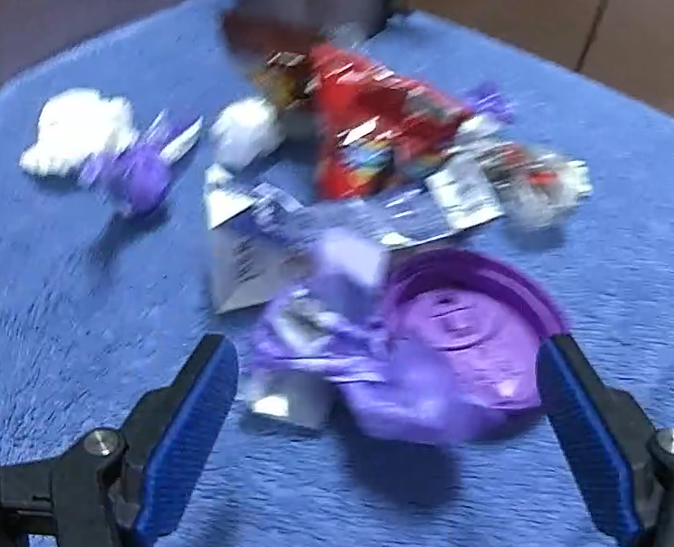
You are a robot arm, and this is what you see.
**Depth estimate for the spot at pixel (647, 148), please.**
Approximately 36.9 cm.

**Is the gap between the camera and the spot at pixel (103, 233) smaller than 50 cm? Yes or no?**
yes

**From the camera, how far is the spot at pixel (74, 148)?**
About 24.1 cm from the camera.

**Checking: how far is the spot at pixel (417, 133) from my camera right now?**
Its depth is about 23.8 cm.

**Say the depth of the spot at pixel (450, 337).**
21.4 cm.

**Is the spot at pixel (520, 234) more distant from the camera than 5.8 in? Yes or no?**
yes

